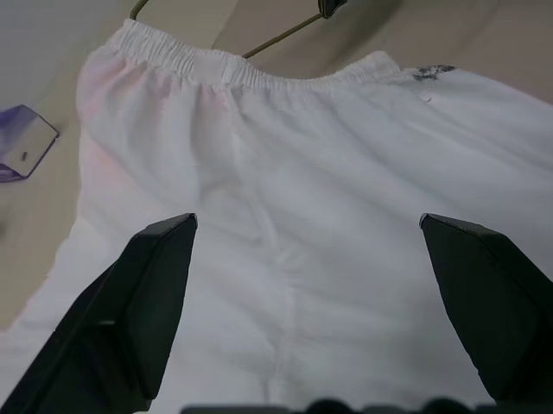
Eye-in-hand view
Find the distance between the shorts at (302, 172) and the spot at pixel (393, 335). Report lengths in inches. 5.0
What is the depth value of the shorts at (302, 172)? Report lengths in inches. 10.1
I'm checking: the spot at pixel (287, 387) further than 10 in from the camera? no
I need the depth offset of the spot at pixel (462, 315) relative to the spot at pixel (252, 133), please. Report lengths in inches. -7.4
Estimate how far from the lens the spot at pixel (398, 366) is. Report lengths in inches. 6.9
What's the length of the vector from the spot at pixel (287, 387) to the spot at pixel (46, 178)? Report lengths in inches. 16.3
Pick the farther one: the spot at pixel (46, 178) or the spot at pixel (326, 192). spot at pixel (46, 178)
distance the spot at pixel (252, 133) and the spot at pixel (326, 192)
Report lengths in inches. 3.1
